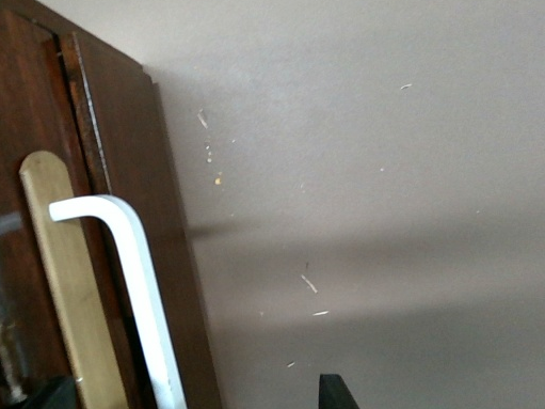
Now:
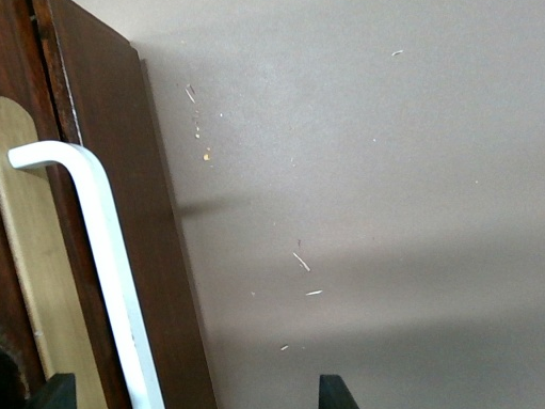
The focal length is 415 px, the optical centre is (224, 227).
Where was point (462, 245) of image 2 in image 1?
[462, 270]
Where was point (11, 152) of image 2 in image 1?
[51, 206]
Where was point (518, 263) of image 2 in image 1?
[515, 288]
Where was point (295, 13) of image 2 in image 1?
[308, 44]
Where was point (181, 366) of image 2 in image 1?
[196, 387]
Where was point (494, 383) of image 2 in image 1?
[489, 399]
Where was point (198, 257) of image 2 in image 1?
[209, 278]
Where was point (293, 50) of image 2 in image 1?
[305, 80]
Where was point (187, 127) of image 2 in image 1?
[199, 151]
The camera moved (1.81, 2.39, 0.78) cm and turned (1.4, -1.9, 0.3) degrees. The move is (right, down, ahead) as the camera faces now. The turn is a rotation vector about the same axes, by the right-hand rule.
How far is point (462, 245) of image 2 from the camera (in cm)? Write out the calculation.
In image 1: (462, 270)
Lens distortion: small
Without the rotation = (462, 270) rotated by (-1.4, 1.9, -0.3) degrees = (482, 280)
Disparity in y = 280 − 245 = 35 px
Pixels from centre = 280 − 227 = 53 px
Depth = (focal length × move down − pixels from centre × move ahead) / disparity = (415 × 2.39 − 53 × 0.78) / 35 = (991.85 − 41.34) / 35 = 950.51 / 35 = 27.2 cm
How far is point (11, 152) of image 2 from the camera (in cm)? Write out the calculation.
In image 1: (51, 206)
Lens distortion: small
Without the rotation = (51, 206) rotated by (-1.4, 1.9, -0.3) degrees = (67, 217)
Disparity in y = 217 − 152 = 65 px
Pixels from centre = 217 − 227 = -10 px
Depth = (focal length × move down − pixels from centre × move ahead) / disparity = (415 × 2.39 − (-10) × 0.78) / 65 = (991.85 − (-7.8)) / 65 = 999.65 / 65 = 15.4 cm
